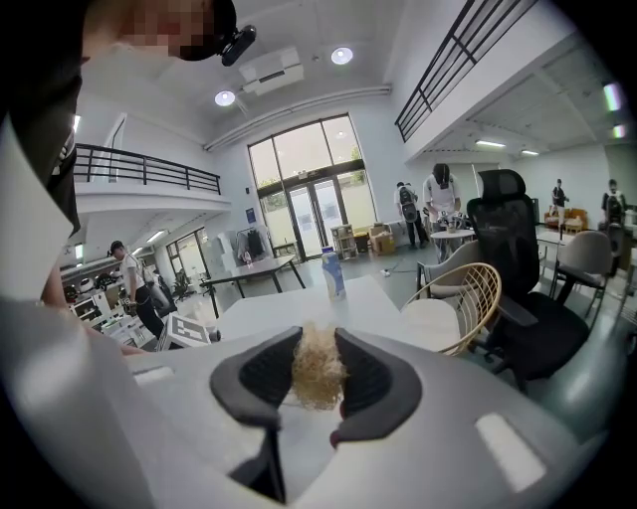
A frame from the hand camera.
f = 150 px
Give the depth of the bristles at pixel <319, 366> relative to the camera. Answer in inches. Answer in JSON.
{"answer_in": 3.3}
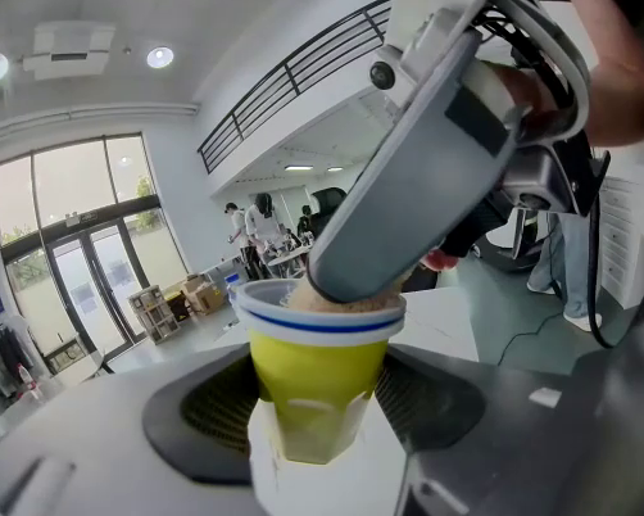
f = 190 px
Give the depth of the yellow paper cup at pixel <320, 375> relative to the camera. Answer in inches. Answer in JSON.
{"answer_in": 2.5}
